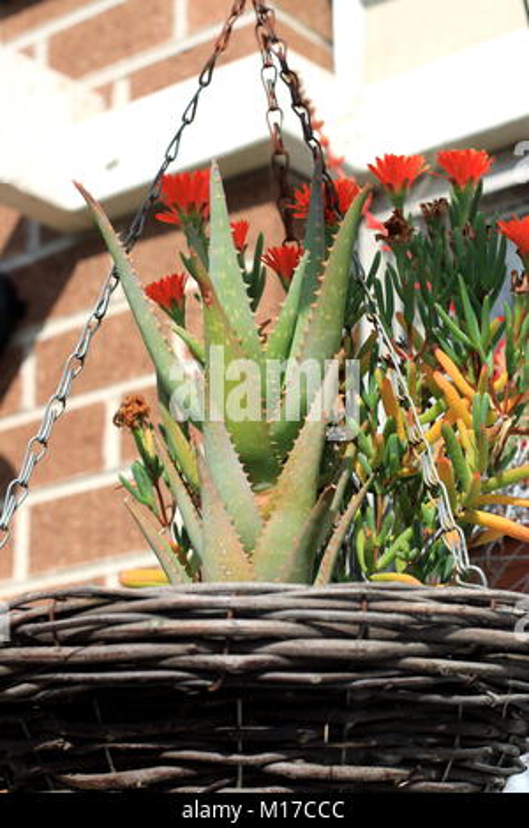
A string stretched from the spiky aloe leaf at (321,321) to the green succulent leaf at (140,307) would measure 0.14 metres.
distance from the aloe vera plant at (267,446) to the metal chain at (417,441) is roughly 0.14 metres
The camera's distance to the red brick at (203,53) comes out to 2.46 metres.
